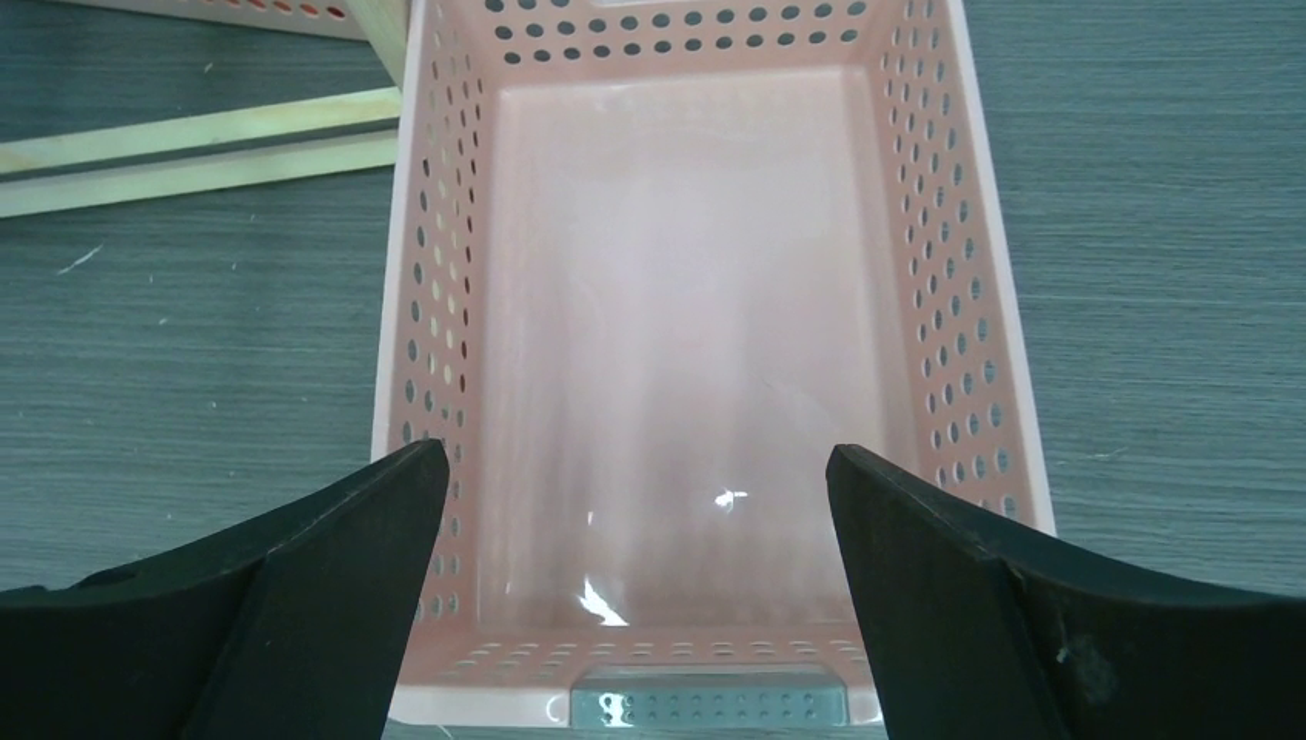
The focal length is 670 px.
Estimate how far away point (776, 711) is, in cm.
19.0
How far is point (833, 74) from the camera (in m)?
0.333
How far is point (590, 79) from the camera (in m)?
0.338
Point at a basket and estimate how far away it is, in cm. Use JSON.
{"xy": [699, 292], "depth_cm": 30.9}
